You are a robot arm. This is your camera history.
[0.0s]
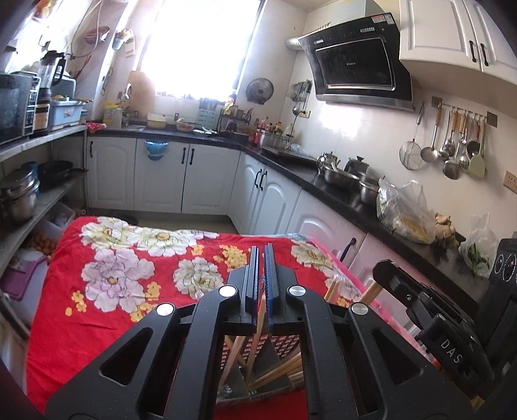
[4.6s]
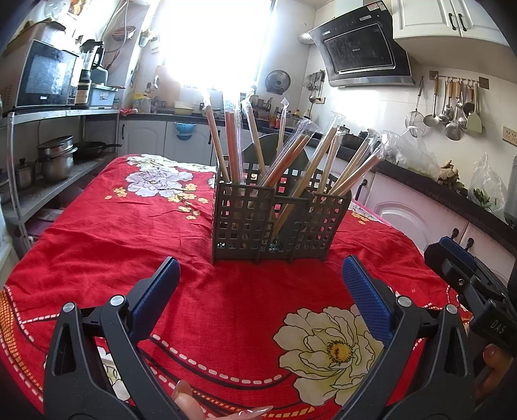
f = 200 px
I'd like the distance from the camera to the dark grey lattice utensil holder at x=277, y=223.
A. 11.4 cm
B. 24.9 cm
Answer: B. 24.9 cm
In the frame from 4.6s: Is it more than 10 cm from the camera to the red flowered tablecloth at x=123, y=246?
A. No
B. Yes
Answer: B. Yes
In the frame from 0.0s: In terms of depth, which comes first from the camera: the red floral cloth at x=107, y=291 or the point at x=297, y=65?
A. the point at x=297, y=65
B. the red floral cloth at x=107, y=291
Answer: B. the red floral cloth at x=107, y=291
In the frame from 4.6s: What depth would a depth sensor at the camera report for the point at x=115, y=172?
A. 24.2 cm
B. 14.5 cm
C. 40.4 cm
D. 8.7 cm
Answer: C. 40.4 cm
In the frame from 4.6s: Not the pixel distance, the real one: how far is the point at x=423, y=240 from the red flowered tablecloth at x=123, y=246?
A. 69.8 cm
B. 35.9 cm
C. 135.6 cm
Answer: A. 69.8 cm
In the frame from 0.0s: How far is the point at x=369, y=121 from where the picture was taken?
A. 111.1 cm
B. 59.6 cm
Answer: A. 111.1 cm
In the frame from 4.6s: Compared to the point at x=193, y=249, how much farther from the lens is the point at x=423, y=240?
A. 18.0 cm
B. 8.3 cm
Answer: A. 18.0 cm
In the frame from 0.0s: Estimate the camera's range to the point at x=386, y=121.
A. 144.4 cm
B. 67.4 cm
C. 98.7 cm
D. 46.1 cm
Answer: C. 98.7 cm
